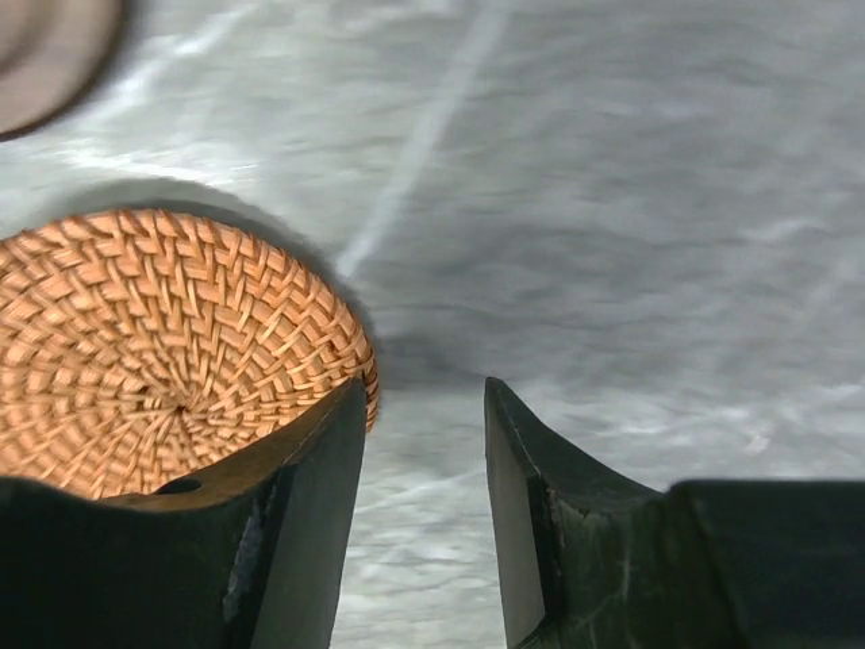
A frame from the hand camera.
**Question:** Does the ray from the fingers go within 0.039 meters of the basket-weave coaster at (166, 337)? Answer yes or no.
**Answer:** no

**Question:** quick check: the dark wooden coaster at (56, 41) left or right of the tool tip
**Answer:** left

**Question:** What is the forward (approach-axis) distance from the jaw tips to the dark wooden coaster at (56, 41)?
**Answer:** 21 millimeters

